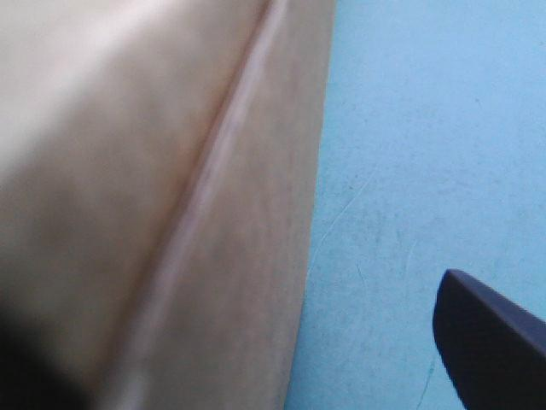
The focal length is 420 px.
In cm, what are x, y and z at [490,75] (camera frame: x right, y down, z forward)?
(16.0, -8.0, 31.0)

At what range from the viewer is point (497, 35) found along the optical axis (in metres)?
0.337

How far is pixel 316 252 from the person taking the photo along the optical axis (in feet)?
0.772

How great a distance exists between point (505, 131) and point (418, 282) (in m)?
0.127

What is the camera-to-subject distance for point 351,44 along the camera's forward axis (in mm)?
342

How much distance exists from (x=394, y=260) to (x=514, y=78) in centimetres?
17.8

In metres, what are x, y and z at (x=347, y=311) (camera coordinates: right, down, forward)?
(0.038, 0.064, 0.214)

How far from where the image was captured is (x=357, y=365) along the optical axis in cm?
19.9

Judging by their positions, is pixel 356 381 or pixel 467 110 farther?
pixel 467 110

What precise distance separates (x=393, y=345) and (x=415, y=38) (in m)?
0.246

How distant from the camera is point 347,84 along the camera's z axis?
315 mm

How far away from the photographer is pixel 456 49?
33.0cm

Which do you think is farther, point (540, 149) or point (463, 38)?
point (463, 38)

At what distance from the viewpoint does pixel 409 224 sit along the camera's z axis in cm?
24.2

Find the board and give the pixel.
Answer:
(170, 170)

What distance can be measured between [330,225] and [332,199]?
1.8cm

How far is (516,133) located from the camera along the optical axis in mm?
276

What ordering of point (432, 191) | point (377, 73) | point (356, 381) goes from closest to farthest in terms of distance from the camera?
point (356, 381), point (432, 191), point (377, 73)
